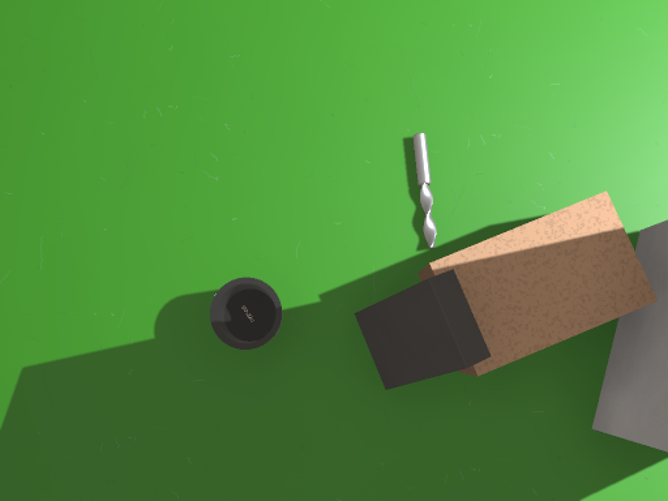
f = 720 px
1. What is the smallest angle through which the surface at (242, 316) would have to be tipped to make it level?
about 0°
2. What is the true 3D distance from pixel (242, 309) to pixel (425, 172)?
about 12.8 cm
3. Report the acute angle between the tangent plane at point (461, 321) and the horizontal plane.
about 30°
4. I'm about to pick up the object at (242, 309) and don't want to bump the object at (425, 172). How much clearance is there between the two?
about 8.8 cm
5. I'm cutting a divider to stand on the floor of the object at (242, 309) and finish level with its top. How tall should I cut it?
about 2.1 cm
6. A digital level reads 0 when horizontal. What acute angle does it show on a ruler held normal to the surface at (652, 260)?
about 0°
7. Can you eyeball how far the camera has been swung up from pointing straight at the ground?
about 8°
